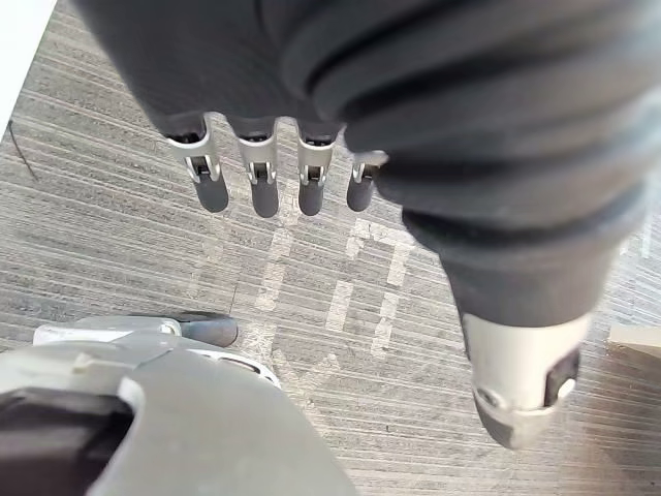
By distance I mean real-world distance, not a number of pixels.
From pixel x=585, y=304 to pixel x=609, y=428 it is 128.8 centimetres.
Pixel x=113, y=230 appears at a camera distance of 58.7 centimetres.
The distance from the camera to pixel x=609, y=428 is 94.4 centimetres.
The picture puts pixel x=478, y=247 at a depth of 6.0 centimetres.
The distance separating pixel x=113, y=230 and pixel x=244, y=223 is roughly 23.7 centimetres.
